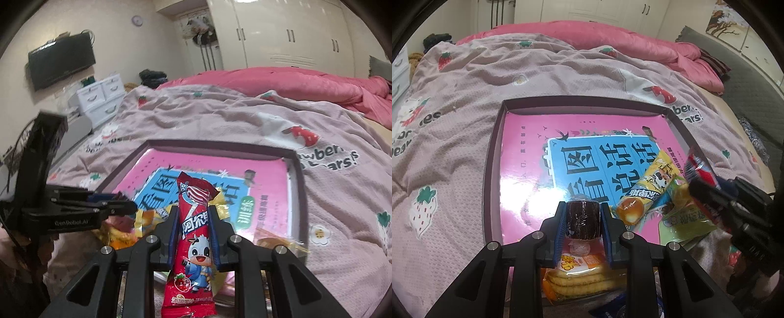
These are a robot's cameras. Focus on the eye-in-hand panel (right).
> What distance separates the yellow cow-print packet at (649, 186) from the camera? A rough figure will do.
Roughly 14 centimeters
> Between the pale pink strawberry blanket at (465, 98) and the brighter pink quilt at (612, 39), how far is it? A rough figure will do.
Roughly 58 centimeters
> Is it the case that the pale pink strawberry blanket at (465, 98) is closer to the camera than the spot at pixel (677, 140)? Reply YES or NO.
YES
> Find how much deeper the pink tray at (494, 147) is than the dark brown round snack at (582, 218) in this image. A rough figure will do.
Roughly 4 centimeters
